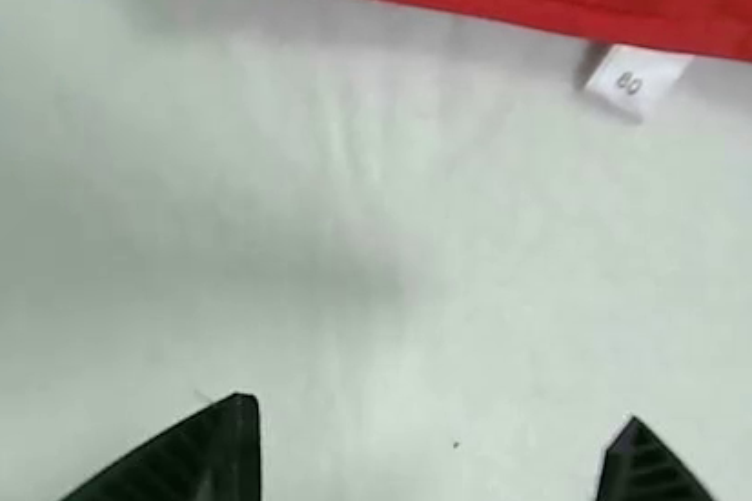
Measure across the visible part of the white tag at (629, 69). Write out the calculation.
Actual span ≈ 1.4 cm
Edge pixels: (598, 52), (666, 90)
Span in the image = √((666 − 598)² + (90 − 52)²) = 78 px
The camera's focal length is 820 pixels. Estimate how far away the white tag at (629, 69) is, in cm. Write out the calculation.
Distance = focal length × actual span ÷ span in the image = 820 × 1.4 ÷ 78 = 14.7 cm
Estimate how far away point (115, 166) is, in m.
0.148
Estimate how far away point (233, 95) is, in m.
0.146
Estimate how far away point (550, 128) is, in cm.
15.0
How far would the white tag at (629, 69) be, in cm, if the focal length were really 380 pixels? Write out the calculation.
Distance = focal length × actual span ÷ span in the image = 380 × 1.4 ÷ 78 = 6.8 cm
